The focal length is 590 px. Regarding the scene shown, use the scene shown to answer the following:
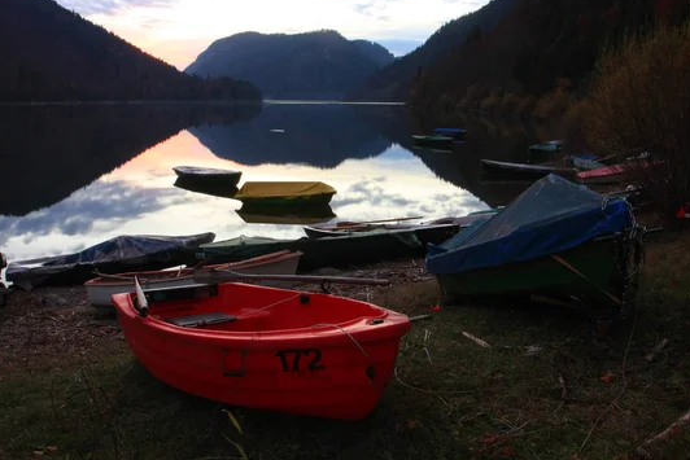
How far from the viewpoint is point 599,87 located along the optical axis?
41.6ft

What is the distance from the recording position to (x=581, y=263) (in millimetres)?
6246

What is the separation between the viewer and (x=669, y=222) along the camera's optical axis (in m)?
10.3

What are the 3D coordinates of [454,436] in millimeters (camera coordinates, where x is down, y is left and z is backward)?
(1686, -894, -4852)

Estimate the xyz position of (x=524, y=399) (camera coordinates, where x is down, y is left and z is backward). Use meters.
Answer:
(1.52, -1.60, -5.31)

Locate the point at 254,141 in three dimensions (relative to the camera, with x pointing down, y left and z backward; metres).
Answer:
(-8.19, 8.38, -54.12)

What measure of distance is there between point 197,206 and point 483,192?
1233 centimetres

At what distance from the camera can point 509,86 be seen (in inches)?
3126

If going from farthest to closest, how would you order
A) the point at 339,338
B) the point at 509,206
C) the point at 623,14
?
1. the point at 623,14
2. the point at 509,206
3. the point at 339,338

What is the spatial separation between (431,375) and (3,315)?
26.5 ft

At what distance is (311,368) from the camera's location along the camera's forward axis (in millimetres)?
4776

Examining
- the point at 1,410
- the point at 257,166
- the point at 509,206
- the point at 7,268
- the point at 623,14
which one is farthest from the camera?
the point at 623,14

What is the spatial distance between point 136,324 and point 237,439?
1.80m

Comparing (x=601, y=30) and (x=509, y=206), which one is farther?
(x=601, y=30)

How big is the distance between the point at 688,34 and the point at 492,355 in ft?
24.2

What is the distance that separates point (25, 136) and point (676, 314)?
55.3m

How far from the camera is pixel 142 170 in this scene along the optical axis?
33695mm

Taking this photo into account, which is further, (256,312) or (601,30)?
(601,30)

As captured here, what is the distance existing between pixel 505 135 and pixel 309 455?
170 feet

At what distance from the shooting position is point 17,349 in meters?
8.31

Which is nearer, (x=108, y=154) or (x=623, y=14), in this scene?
(x=108, y=154)

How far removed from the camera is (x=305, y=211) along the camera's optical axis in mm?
22144

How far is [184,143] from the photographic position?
53.1 m
